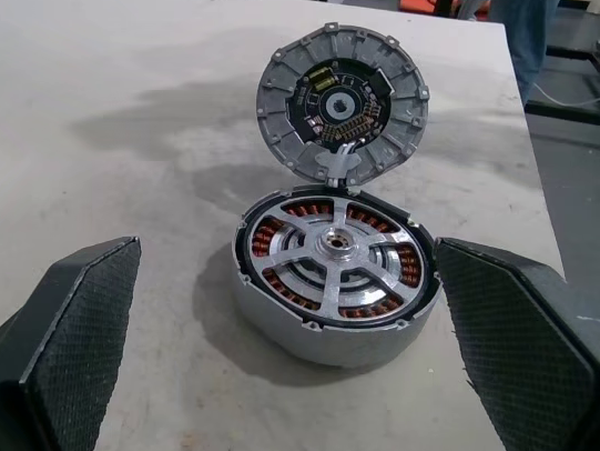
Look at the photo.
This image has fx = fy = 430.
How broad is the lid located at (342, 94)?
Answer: 78 millimetres
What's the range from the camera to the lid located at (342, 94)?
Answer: 207 millimetres
